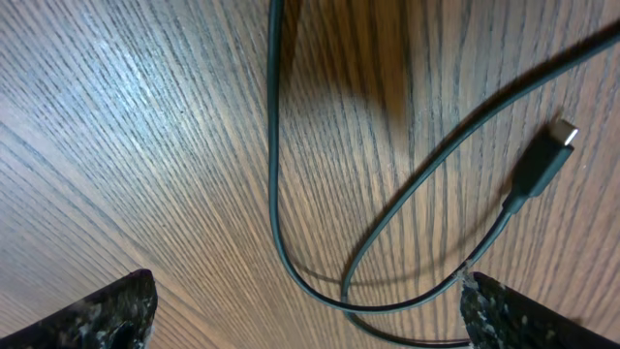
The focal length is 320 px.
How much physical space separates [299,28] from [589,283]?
20.5 cm

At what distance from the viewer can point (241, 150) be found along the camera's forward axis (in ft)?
0.42

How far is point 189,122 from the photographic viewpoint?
0.12 m

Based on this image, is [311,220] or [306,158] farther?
[311,220]

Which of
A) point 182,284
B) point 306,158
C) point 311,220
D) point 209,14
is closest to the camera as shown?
point 209,14

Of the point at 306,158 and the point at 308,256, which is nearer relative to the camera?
the point at 306,158

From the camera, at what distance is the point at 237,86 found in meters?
0.11

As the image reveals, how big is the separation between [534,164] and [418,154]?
4.4 cm

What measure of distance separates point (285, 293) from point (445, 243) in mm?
98

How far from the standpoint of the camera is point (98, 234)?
0.541 feet

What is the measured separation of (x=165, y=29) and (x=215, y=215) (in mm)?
84

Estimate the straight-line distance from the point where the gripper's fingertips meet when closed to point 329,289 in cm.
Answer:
9.9

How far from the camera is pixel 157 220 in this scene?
0.512 feet

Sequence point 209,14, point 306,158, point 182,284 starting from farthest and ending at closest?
1. point 182,284
2. point 306,158
3. point 209,14

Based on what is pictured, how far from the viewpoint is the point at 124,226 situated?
0.16m

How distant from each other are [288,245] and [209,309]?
0.296ft

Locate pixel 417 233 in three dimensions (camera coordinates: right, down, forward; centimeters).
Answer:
(5.2, 2.8, 15.3)

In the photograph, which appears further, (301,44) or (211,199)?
(211,199)

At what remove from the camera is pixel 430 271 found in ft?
0.57

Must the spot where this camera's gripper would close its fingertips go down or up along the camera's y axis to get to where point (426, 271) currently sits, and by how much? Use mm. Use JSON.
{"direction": "down", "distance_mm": 19}

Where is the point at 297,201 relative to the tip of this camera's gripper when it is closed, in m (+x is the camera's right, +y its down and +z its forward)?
(-0.005, -0.022, 0.048)

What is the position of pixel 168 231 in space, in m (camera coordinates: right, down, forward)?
(-0.073, 0.029, 0.161)

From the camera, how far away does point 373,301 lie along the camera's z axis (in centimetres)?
19.4

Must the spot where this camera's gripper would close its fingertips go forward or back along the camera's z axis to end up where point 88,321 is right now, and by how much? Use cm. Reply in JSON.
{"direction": "back", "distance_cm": 2.8}

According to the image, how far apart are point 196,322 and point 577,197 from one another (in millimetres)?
235

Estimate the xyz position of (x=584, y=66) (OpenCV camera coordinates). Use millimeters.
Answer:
(88, -35, 100)

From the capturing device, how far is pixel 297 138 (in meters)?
0.12
